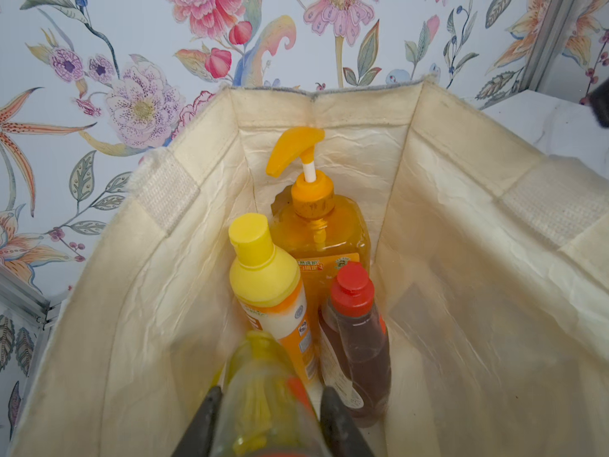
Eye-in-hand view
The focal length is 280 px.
I'd like to know the width of the red cap at x=351, y=288. A rough figure will do. Reply in plain English.
Edge to edge, the red cap at x=351, y=288 spans 3 centimetres.
Verify: width of the yellow cap at x=249, y=232 > 1.1 centimetres? Write 1 for yes and 0 for no.
1
Compute the norm of the vector from the orange bottle at x=318, y=228 to the dark-red bottle at x=354, y=341. A rough figure will do. Reply in plain English.
The distance from the orange bottle at x=318, y=228 to the dark-red bottle at x=354, y=341 is 9 centimetres.
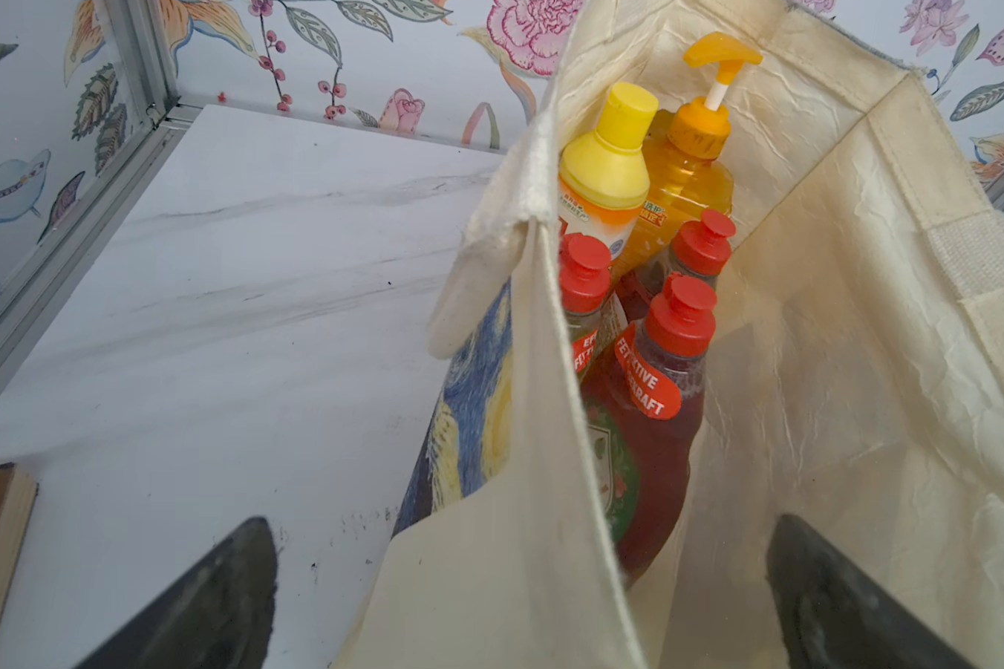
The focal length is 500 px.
Compute the norm of the vector from the red cap at x=682, y=309 to the yellow cap at x=628, y=111. A rough figure will do. Reply in plain English.
The distance from the red cap at x=682, y=309 to the yellow cap at x=628, y=111 is 10 centimetres.
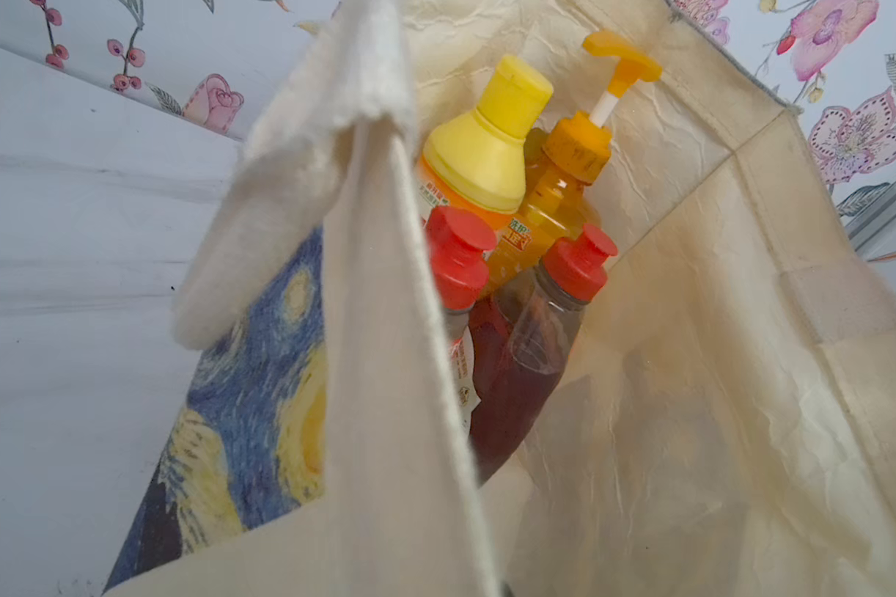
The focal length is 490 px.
Compute the norm of the vector from the red cap at x=575, y=259 to the yellow cap at x=517, y=94. A rough figure will do. Reply in plain English.
The distance from the red cap at x=575, y=259 to the yellow cap at x=517, y=94 is 7 centimetres.
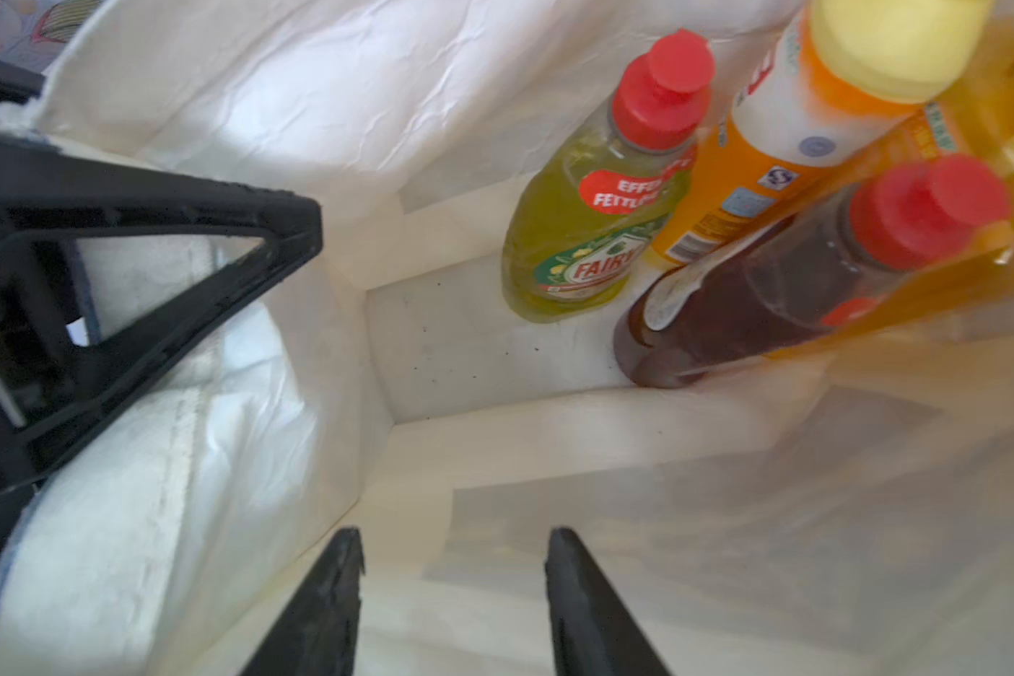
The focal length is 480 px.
Compute the norm of the vector from the dark-red bottle at x=759, y=298 to the red cap at x=663, y=91. A rough figure will do. Reply in plain English.
The distance from the dark-red bottle at x=759, y=298 to the red cap at x=663, y=91 is 9 centimetres.
